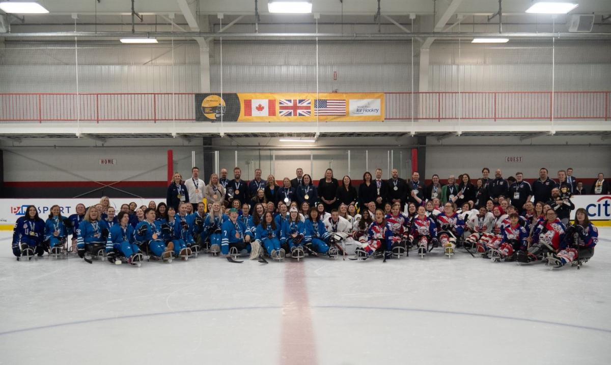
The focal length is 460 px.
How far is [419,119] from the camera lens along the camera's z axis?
715 inches

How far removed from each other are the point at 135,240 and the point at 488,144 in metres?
16.1

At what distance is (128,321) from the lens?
17.7ft

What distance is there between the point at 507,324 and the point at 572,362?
1.05 metres

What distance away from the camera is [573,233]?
8.34 meters

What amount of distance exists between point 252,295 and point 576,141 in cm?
1905

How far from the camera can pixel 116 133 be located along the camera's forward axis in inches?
678

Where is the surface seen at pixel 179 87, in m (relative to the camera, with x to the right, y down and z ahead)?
(-5.34, -4.03, 19.36)

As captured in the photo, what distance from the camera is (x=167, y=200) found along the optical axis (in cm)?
1125

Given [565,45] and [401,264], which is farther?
[565,45]

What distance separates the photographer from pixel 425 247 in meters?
9.56

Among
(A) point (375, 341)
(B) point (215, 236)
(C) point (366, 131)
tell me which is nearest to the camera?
(A) point (375, 341)

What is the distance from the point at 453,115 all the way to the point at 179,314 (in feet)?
52.6

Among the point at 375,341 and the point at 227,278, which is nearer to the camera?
the point at 375,341

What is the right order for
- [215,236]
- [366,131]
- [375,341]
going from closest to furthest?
1. [375,341]
2. [215,236]
3. [366,131]

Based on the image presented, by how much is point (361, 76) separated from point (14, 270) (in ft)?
49.2

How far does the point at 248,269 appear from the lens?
849cm

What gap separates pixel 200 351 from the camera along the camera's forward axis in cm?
446

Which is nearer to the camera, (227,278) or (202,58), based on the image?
(227,278)

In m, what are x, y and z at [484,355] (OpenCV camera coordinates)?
(1.72, 1.66, 4.37)

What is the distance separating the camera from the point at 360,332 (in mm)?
5004

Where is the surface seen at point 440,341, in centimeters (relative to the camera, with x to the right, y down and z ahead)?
(139, 164, 470)

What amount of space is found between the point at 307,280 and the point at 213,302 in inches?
72.1
